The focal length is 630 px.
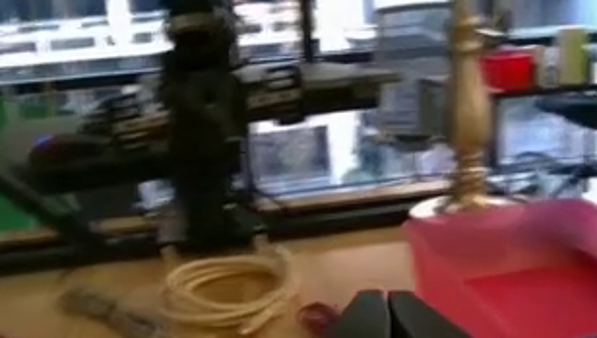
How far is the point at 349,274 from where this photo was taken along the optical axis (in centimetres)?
65.0

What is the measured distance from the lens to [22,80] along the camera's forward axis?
340.9cm

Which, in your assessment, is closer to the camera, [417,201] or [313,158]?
[417,201]

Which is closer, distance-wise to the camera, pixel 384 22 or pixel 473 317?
pixel 473 317

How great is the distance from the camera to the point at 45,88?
3.420 metres

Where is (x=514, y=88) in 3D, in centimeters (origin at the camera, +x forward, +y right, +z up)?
(245.1, 85.4, 31.6)

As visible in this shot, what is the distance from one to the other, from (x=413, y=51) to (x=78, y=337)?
3159 mm

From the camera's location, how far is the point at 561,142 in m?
3.456

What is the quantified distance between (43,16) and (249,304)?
320.9 centimetres

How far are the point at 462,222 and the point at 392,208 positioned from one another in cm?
21.4

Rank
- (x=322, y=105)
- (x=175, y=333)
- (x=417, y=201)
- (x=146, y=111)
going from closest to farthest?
(x=175, y=333), (x=146, y=111), (x=417, y=201), (x=322, y=105)

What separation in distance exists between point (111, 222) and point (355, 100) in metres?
0.519

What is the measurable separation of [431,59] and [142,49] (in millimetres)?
1565

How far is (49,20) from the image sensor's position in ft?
11.085

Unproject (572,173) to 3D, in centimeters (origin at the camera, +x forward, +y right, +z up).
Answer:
(346.1, 155.0, -2.7)

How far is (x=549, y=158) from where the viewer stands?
3461 mm

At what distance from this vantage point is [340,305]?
57.8 cm

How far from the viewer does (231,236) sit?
757 millimetres

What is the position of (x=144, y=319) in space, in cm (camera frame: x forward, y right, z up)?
(57.2, -13.9, -13.7)

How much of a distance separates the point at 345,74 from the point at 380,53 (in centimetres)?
234.6

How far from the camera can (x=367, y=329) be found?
0.282 feet

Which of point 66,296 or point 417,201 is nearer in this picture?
point 66,296

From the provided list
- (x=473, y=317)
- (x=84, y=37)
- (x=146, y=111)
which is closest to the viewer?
(x=473, y=317)
